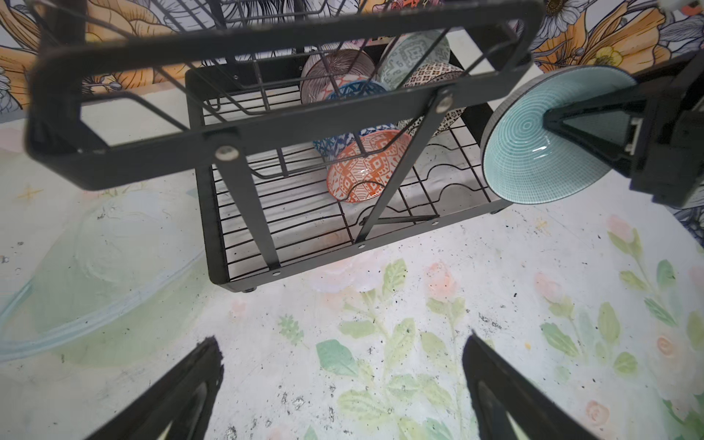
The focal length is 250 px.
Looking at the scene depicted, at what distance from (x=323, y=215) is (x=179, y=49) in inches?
11.17

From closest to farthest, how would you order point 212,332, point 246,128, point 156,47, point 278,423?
point 156,47 < point 246,128 < point 278,423 < point 212,332

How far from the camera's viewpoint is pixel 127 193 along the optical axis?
32.6 centimetres

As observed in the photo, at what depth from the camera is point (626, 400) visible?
30.3 cm

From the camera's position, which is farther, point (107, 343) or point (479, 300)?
point (479, 300)

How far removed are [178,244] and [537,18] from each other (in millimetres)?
370

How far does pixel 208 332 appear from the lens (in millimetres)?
278

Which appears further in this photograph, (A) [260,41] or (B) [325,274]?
(B) [325,274]

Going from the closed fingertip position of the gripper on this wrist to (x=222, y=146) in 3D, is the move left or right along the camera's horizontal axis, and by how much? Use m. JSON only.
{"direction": "left", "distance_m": 0.045}

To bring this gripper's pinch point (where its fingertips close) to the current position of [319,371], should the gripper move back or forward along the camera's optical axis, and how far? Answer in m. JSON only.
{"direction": "forward", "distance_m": 0.182}

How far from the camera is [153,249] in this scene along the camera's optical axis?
0.998 ft

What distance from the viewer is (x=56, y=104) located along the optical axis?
0.217 feet

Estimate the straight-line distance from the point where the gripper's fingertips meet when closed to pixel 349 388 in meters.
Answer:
0.222

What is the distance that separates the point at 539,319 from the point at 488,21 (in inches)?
14.71

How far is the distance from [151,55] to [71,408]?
1.153 ft

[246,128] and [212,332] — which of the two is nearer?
[246,128]

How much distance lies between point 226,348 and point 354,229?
0.200m

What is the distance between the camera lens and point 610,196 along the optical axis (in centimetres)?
42.3

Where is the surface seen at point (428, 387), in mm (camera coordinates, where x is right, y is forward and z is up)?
(97, 282, -188)

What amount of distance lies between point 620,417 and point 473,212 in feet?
0.925

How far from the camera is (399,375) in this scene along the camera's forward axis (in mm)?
284

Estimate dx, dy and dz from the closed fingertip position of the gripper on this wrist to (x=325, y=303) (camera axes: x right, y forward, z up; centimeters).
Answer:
(-2.2, 21.0, -5.4)

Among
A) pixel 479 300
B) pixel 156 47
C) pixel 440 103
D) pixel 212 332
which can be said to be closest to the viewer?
pixel 156 47

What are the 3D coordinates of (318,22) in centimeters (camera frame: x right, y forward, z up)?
(-0.7, 7.3, 5.2)

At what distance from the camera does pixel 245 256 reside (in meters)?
0.312

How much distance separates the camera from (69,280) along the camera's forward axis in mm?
281

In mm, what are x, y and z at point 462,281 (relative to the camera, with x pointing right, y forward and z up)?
(162, 336, -88)
